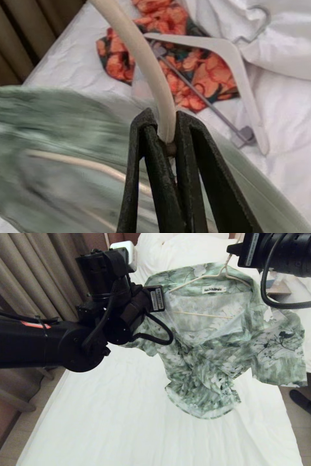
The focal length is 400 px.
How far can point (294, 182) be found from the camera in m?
0.77

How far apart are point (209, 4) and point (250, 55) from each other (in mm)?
166

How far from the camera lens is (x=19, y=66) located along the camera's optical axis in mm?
1781

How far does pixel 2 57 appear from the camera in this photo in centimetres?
173.0

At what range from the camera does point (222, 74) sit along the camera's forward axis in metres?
0.92

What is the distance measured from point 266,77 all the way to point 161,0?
13.97 inches

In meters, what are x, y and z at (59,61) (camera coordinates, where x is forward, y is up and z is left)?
(1.099, 0.151, 0.268)

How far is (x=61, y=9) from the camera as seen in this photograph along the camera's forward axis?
1.88 meters

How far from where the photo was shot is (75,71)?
106.0 centimetres

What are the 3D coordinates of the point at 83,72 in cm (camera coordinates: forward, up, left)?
(105.1, 11.5, 19.2)

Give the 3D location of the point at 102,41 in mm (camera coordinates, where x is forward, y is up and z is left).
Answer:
(1044, 195, 140)

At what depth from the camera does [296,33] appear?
0.83 m

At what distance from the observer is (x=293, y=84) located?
0.90 m

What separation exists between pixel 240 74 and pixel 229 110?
0.275 ft

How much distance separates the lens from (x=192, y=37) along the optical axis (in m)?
0.96
